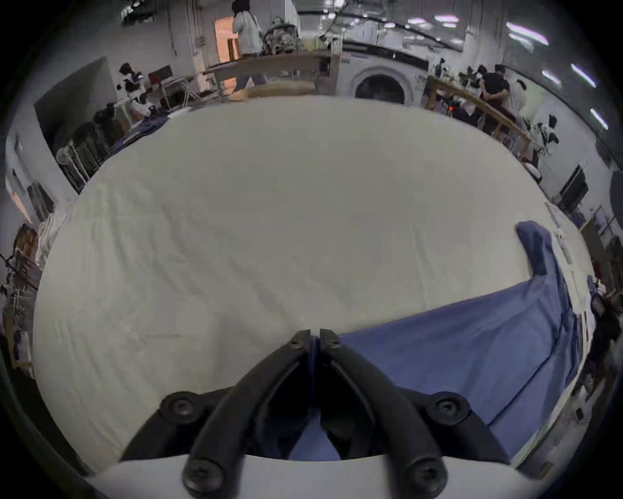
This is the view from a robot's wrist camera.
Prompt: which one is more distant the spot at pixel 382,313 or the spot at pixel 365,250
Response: The spot at pixel 365,250

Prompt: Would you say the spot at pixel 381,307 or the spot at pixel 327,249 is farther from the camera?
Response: The spot at pixel 327,249

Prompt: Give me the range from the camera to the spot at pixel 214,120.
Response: About 41.7 centimeters

